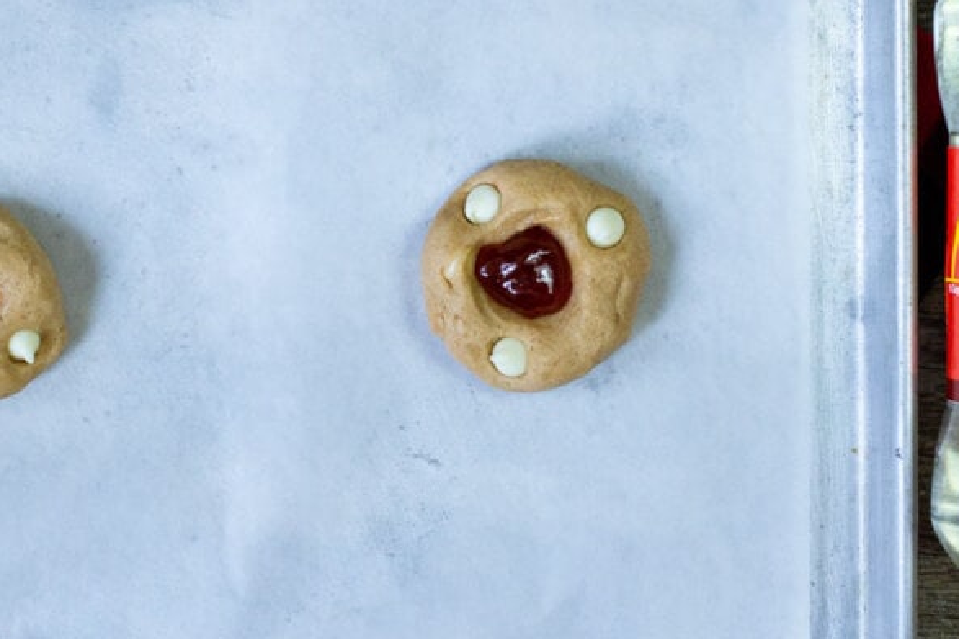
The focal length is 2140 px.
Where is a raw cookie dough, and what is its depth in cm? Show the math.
Location: (533, 273)
Opposite edges: (464, 366), (600, 183)
Span in pixels = √((600 − 464)² + (366 − 183)²) = 228 px
Real span ≈ 6.2 cm
Depth = focal length × real span / span in pixels = 2140 × 6.2 / 228 = 58.2 cm
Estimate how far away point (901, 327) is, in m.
0.59
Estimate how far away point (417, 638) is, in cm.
59.8
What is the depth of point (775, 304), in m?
0.60
